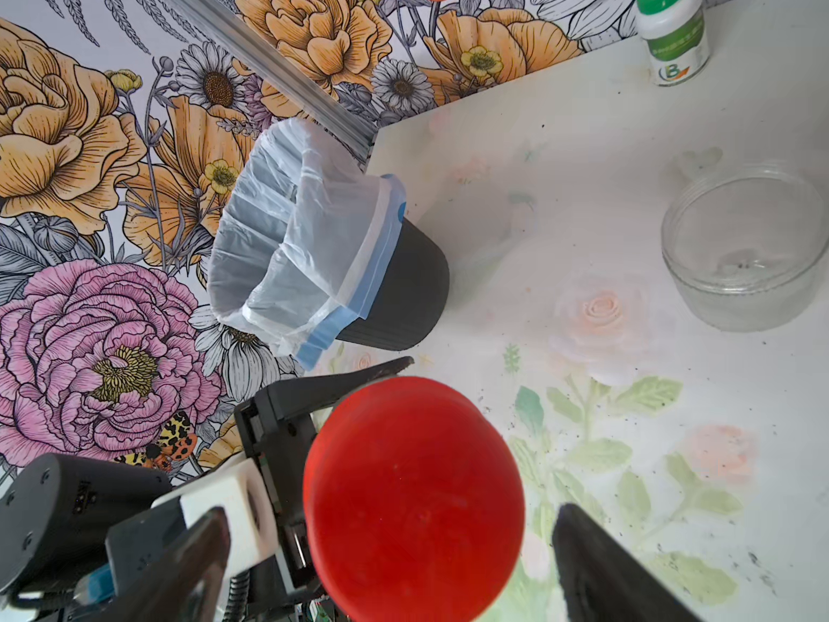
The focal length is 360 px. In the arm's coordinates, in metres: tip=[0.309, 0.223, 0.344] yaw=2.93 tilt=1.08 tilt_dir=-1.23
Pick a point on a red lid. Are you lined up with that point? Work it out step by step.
Red lid: pixel (412, 484)
Going straight down, the gripper lands at: (405, 519)
Error right in the image ≈ 0.001 m
Error up in the image ≈ 0.008 m
Image right, in the arm's axes = (cos(yaw), sin(yaw)) = (cos(2.93), sin(2.93)) = (-0.978, 0.210)
Image up, in the arm's axes = (-sin(yaw), cos(yaw)) = (-0.210, -0.978)
Move = error right × image right + error up × image up = 0.001 × (-0.978, 0.210) + 0.008 × (-0.210, -0.978) = (-0.003, -0.008) m
Goal = tip + move = (0.309, 0.223) + (-0.003, -0.008) = (0.306, 0.215) m
Distance to move = √((-0.003)² + (-0.008)²) = 0.009 m
Lined up (within 0.02 m)? 0.009 < 0.02, so yes
